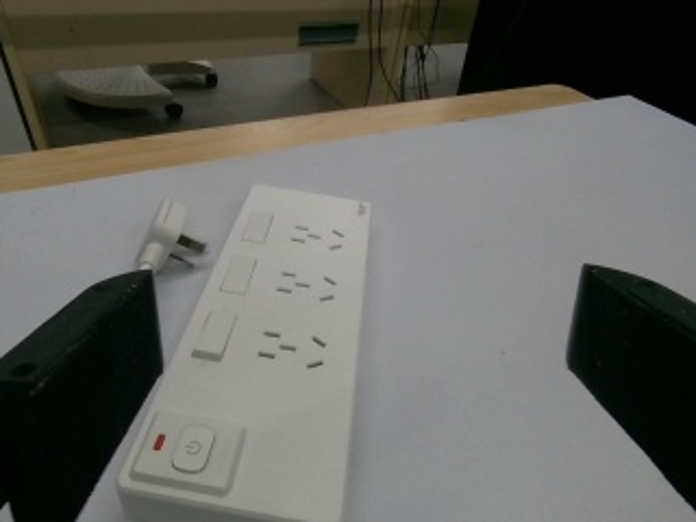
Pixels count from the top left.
Question: Looking at this photo, is the spot at pixel x=105, y=85 farther from the camera than the spot at pixel x=190, y=355? Return JSON.
Answer: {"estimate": true}

Question: Judge whether the power strip at x=262, y=359 lies more than 9 cm away from the camera. Return JSON.
Answer: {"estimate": true}

Question: distance camera the spot at pixel x=390, y=272
I need it in cm. Return JSON.
Answer: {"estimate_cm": 31.8}

Question: What distance separates the power strip at x=262, y=359 from the spot at pixel x=220, y=92 (cm)? Return JSON.
Answer: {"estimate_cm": 198.6}

Question: From the camera's point of view, which is nearer: the spot at pixel x=220, y=92 or the spot at pixel x=368, y=470? Return JSON.
Answer: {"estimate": "spot at pixel x=368, y=470"}

Question: So how far away from us is the spot at pixel x=681, y=453 in this picture (cm)? Return JSON.
Answer: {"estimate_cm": 7.7}

Question: Distance of the spot at pixel x=568, y=238 from the lens (cm)? Return JSON.
Answer: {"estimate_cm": 37.8}

